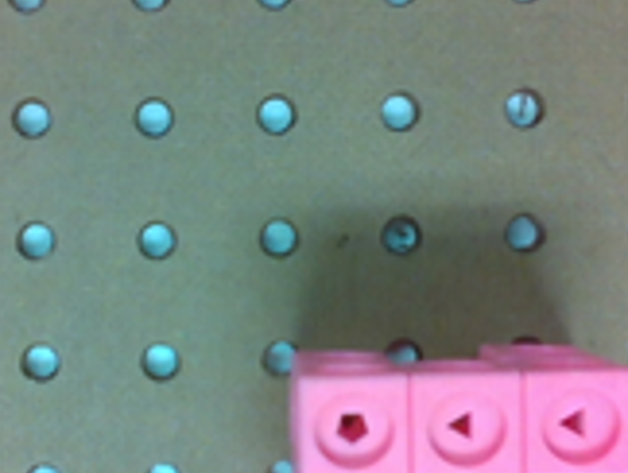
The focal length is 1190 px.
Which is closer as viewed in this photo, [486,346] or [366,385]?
[366,385]

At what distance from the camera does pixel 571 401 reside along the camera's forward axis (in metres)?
0.209

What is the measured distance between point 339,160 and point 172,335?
5.0 cm

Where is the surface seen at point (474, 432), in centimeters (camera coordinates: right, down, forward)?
(2.8, 3.4, 21.0)

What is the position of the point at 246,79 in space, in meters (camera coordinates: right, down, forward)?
(-0.014, -0.032, 0.244)

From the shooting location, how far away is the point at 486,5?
0.247 m

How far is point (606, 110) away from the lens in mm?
248

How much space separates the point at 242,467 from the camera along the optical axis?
0.805 ft

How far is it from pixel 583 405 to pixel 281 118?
0.278 ft

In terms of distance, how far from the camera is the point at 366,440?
208mm

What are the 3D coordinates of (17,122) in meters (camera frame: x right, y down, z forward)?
(-0.061, -0.024, 0.243)

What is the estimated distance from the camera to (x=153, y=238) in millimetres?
246

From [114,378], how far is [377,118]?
0.076m

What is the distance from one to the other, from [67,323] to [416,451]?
0.080 meters

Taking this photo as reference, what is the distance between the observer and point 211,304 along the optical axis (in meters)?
0.244

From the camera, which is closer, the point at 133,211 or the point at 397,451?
the point at 397,451

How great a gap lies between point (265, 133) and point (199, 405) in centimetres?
5.8

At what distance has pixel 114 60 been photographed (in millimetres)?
243

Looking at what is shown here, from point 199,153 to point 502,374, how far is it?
0.078m

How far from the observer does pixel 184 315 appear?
0.244 m

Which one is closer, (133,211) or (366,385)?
(366,385)
